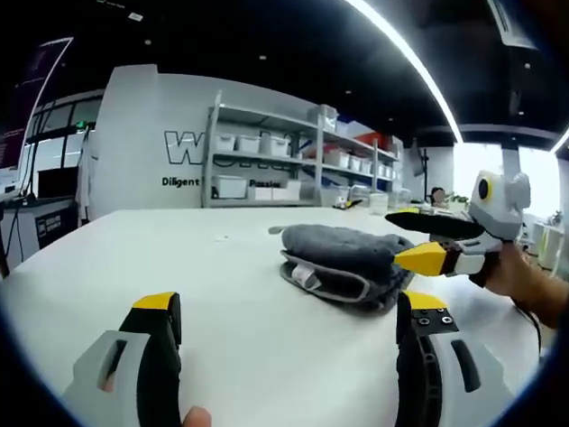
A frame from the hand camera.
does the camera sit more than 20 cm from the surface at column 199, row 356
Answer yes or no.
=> No
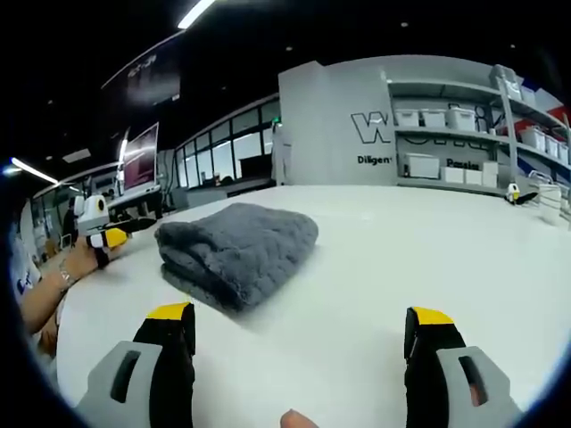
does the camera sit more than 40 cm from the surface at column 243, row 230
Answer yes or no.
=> No
